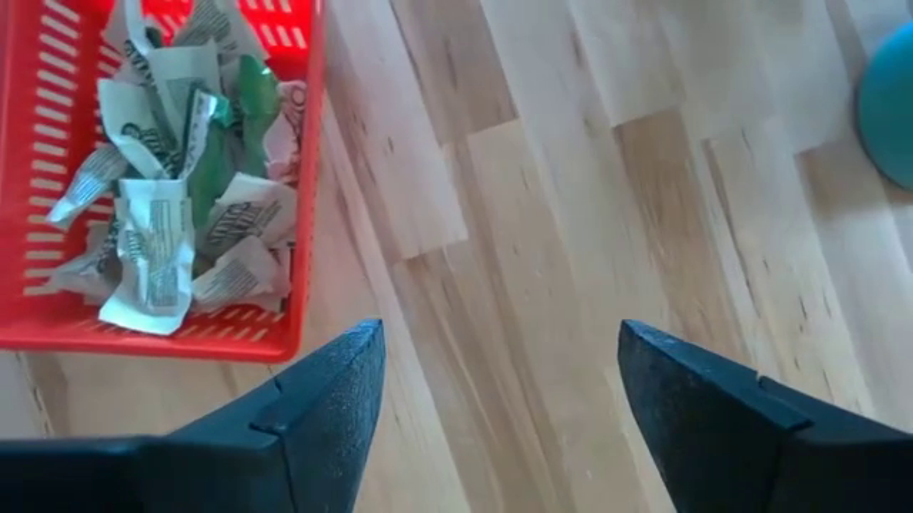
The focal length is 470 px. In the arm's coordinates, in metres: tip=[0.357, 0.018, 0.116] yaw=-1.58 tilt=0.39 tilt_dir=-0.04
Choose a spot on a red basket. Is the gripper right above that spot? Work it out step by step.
Red basket: pixel (54, 54)
Spot straight below the gripper: (480, 304)
Error right in the image ≈ -0.174 m
Error up in the image ≈ 0.102 m
Image right, in the arm's axes = (cos(yaw), sin(yaw)) = (cos(-1.58), sin(-1.58)) = (-0.009, -1.000)
Image up, in the arm's axes = (-sin(yaw), cos(yaw)) = (1.000, -0.009)
Move = error right × image right + error up × image up = -0.174 × (-0.009, -1.000) + 0.102 × (1.000, -0.009) = (0.104, 0.173) m
New position = tip + move = (0.357, 0.018) + (0.104, 0.173) = (0.461, 0.191) m
Length of the move = √(0.104² + 0.173²) = 0.202 m
Lined up (within 0.02 m)? 0.202 ≥ 0.02, so no
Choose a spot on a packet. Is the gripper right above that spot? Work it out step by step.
Packet: pixel (147, 307)
Spot straight below the gripper: (480, 304)
Error right in the image ≈ -0.135 m
Error up in the image ≈ 0.002 m
Image right, in the arm's axes = (cos(yaw), sin(yaw)) = (cos(-1.58), sin(-1.58)) = (-0.009, -1.000)
Image up, in the arm's axes = (-sin(yaw), cos(yaw)) = (1.000, -0.009)
Move = error right × image right + error up × image up = -0.135 × (-0.009, -1.000) + 0.002 × (1.000, -0.009) = (0.003, 0.135) m
New position = tip + move = (0.357, 0.018) + (0.003, 0.135) = (0.360, 0.153) m
Length of the move = √(0.003² + 0.135²) = 0.135 m
Lined up (within 0.02 m)? 0.135 ≥ 0.02, so no
